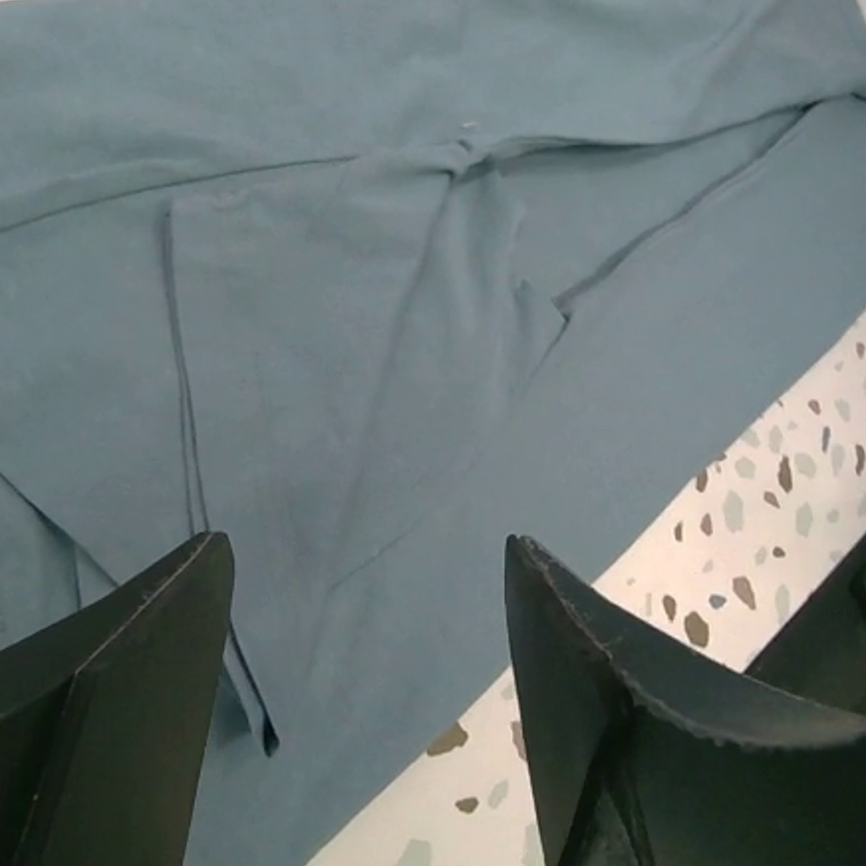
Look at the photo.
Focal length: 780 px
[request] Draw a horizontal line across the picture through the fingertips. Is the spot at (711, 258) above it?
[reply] Yes.
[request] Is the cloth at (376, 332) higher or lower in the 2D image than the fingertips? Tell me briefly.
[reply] In the 2D image, the cloth at (376, 332) appears higher than the fingertips.
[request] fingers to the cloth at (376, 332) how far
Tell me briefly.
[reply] Something like 17.1 cm.
